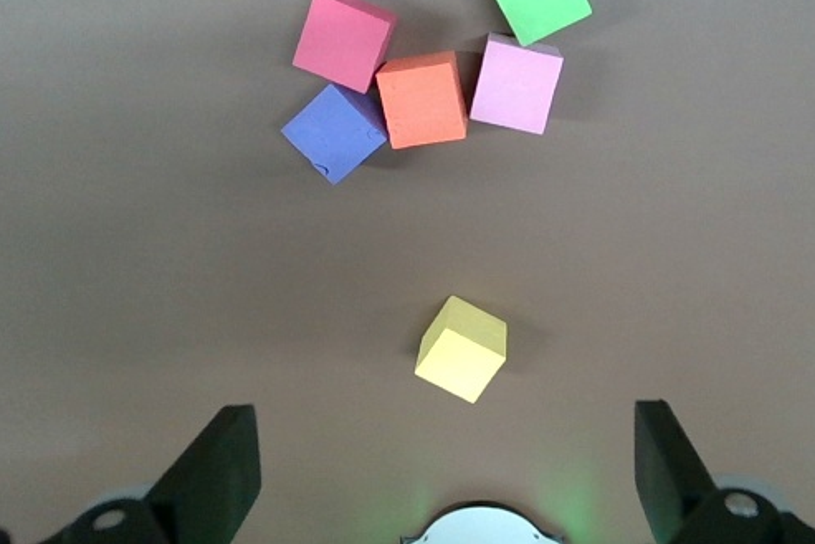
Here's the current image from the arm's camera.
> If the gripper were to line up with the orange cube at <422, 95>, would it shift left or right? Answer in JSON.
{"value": "left"}
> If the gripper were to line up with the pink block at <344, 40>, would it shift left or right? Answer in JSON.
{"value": "left"}
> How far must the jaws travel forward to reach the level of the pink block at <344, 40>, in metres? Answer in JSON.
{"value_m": 0.335}
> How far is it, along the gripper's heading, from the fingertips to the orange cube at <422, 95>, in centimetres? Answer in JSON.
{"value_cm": 34.4}
